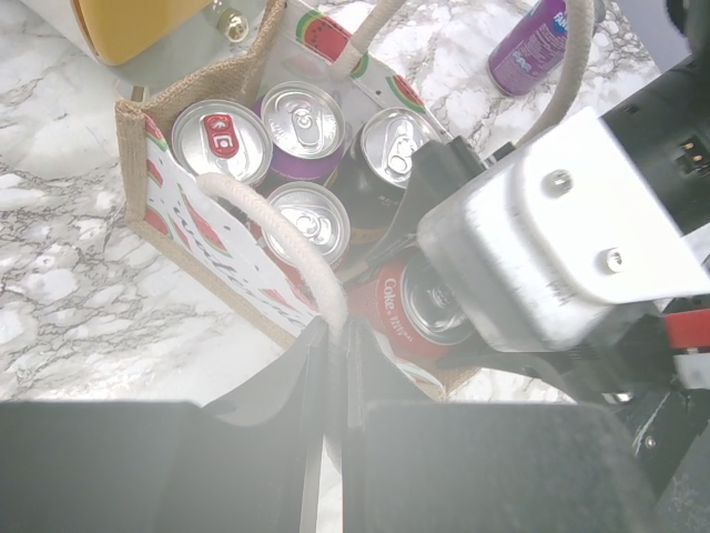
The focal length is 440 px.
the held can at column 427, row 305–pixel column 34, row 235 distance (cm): 27.7
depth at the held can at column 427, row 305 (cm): 23.0
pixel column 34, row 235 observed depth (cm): 30.2
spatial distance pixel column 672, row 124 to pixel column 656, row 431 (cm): 45.6
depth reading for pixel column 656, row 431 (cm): 47.4
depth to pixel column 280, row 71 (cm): 29.2
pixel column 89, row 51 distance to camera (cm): 24.8
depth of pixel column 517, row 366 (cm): 20.0
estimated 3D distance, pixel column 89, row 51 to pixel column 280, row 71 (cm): 11.2
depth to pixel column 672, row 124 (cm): 14.5
